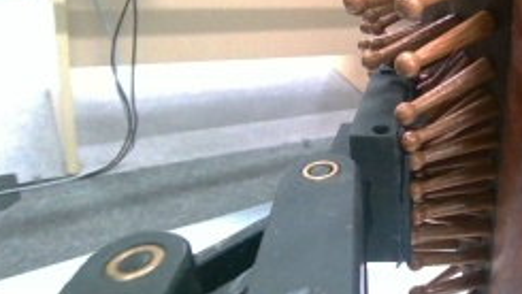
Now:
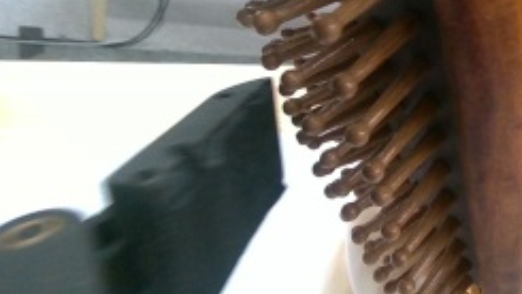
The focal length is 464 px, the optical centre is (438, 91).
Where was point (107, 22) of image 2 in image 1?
[80, 152]
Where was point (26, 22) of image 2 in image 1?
out of view
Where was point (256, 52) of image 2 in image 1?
[232, 148]
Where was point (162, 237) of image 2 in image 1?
on the gripper
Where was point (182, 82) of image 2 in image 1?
hidden
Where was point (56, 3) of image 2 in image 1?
[25, 143]
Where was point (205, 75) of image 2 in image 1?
hidden
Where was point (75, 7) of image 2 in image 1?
[45, 143]
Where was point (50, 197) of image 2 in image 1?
out of view
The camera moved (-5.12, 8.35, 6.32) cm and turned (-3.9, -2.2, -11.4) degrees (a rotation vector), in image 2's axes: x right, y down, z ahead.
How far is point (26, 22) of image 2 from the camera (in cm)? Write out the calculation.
Same point in image 1: out of view, so can't triangulate
Estimated depth ≈ 128.7 cm
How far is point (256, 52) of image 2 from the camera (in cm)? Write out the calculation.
Same point in image 1: (232, 148)
Lens distortion: small
With the camera's turn undone = (232, 148) rotated by (3.9, 2.2, 11.4) degrees = (250, 77)
Disparity in y = 77 - 52 = 25 px
Pixels from centre = 77 - 91 = -14 px
Depth = (focal length · move down - pixels from centre · move ahead) / disparity = (464 · 8.35 - (-14) · 6.32) / 25 = (3874.4 - (-88.48)) / 25 = 3962.88 / 25 = 158.5 cm
